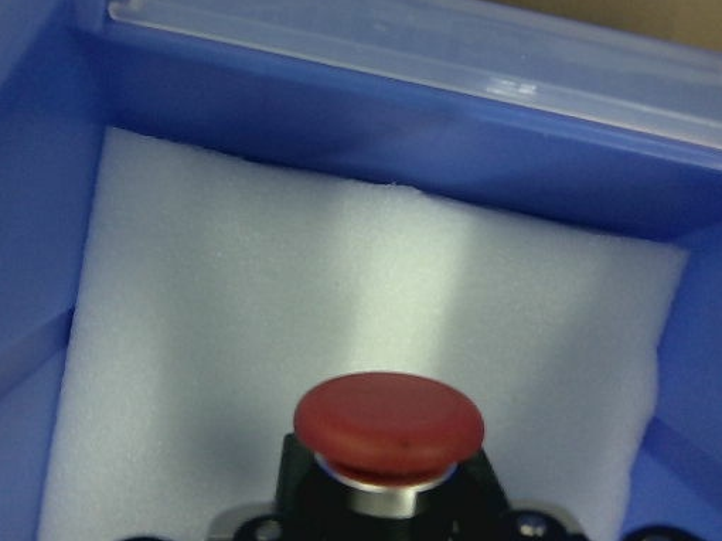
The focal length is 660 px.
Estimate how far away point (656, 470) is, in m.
0.193
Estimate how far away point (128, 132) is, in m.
0.181
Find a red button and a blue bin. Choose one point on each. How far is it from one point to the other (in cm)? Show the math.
Red button: pixel (382, 426), depth ≈ 13.2 cm
Blue bin: pixel (145, 29), depth ≈ 14.3 cm
Difference across the image ≈ 9.8 cm
Depth difference = 14.3 − 13.2 = 1.1 cm
Straight-line distance = √(difference across the image² + depth difference²) = √(9.8² + 1.1²) = 9.9 cm
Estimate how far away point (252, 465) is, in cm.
19.8
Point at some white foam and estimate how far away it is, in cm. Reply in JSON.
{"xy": [241, 283], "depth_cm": 19.0}
